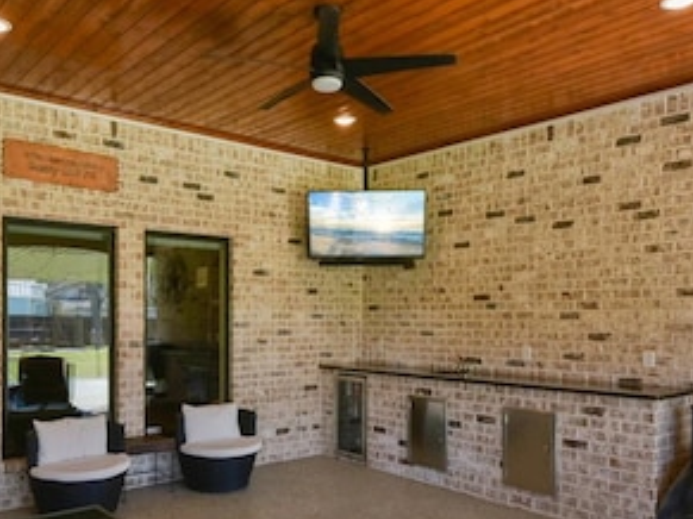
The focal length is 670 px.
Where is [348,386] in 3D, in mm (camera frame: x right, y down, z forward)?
(4, 1406, 7181)

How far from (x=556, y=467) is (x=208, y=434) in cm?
299

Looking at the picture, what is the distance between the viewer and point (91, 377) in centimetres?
575

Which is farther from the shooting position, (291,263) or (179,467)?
(291,263)

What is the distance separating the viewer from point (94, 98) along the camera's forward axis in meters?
5.54

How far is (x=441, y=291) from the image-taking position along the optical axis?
696cm

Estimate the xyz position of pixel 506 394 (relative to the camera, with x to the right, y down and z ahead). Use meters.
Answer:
(1.35, 1.18, 5.77)

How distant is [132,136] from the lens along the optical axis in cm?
605

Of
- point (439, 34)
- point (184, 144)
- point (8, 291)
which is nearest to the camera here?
point (439, 34)

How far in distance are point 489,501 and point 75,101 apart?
4.93m

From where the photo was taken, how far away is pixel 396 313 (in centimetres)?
743

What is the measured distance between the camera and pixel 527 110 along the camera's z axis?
6.05 m

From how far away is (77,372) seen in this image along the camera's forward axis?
18.7ft

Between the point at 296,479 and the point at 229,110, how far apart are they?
136 inches

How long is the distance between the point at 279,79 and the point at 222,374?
3.02m

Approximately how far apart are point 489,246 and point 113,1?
4066mm

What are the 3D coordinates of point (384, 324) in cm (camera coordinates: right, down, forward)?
(40, 77, 755)

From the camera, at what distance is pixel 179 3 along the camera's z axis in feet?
12.7

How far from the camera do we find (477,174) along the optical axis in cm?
673

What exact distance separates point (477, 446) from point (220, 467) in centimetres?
228

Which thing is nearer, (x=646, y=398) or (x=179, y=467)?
(x=646, y=398)

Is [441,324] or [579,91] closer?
[579,91]

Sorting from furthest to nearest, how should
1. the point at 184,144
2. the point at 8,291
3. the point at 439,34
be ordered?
the point at 184,144, the point at 8,291, the point at 439,34
